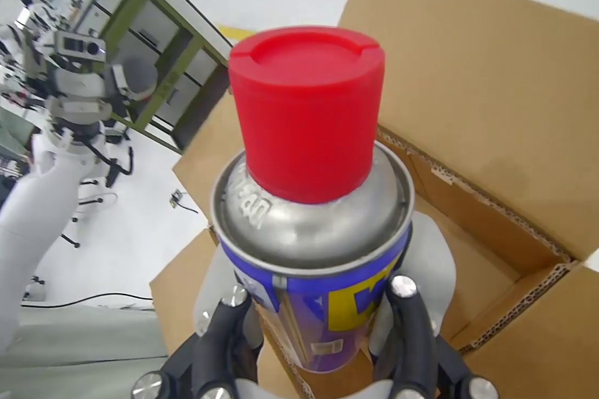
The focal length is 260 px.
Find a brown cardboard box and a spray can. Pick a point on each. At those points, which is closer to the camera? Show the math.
Brown cardboard box: pixel (533, 123), depth ≈ 15.6 cm
Spray can: pixel (312, 211), depth ≈ 6.9 cm
Comparison: 6.9 < 15.6
Closer: spray can
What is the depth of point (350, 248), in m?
0.071
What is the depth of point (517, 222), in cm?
17.3
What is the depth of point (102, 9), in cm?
112.8
